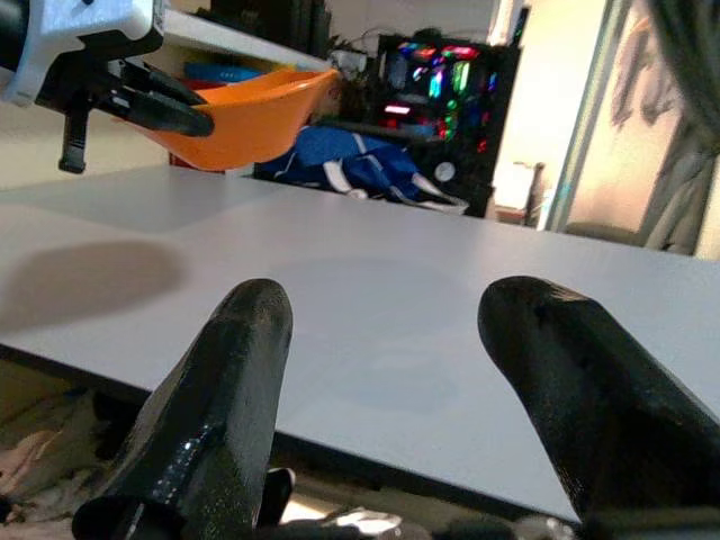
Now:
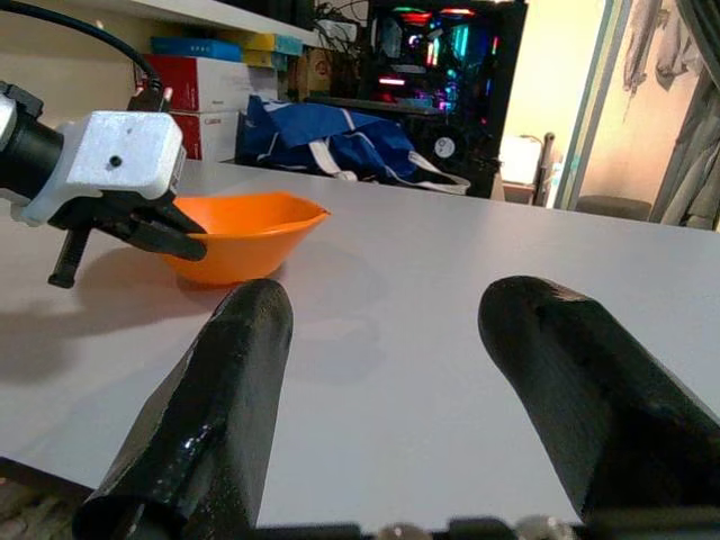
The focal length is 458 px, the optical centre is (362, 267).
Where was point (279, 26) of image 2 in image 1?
[297, 55]
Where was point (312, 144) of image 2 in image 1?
[326, 164]
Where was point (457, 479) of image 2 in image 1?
[461, 413]
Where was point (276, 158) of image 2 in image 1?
[292, 175]
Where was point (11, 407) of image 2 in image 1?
[130, 354]
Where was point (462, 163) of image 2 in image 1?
[460, 187]
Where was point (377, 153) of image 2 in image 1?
[385, 174]
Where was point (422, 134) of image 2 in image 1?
[425, 159]
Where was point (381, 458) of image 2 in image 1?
[406, 398]
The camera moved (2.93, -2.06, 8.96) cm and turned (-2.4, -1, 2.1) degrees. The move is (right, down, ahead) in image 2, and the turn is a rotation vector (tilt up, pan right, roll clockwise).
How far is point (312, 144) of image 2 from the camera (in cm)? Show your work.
Same point in image 1: (326, 164)
Lens distortion: small
With the camera's turn undone = (326, 164) rotated by (2.4, 1, -2.1) degrees = (330, 145)
Shift in x = 330 - 312 = 18 px
Pixels from centre = 330 - 362 = -32 px
Depth = (focal length * move right - pixels from centre * move ahead) / shift = (458 * 2.93 - (-32) * 8.96) / 18 = (1341.94 - (-286.72)) / 18 = 1628.66 / 18 = 90.5 cm
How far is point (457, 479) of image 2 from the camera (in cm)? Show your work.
Same point in image 1: (461, 413)
Lens distortion: small
With the camera's turn undone = (461, 413) rotated by (2.4, 1, -2.1) degrees = (473, 389)
Shift in y = 389 - 479 = -90 px
Pixels from centre = 389 - 267 = 122 px
Depth = (focal length * move down - pixels from centre * move ahead) / shift = (458 * (-2.06) - 122 * 8.96) / (-90) = (-943.48 - 1093.12) / (-90) = -2036.6 / (-90) = 22.6 cm
